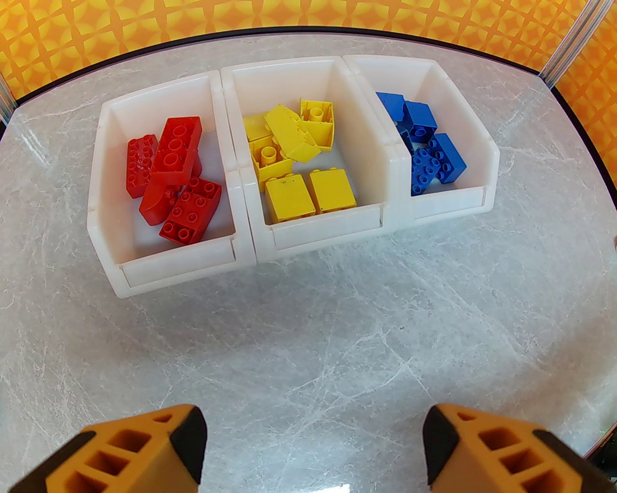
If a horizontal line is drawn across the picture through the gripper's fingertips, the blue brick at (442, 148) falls above it.
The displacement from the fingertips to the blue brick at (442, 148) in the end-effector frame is 15.9 cm right, 4.7 cm up and 25.6 cm forward.
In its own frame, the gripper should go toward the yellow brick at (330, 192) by 3.4 cm right and 0.9 cm up.
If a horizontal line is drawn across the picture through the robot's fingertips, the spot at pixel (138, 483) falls below it.
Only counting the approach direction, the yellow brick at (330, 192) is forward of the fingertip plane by 20.3 cm.
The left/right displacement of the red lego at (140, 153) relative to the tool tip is 15.4 cm left.
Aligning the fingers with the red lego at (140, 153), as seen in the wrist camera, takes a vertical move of 4.9 cm up.
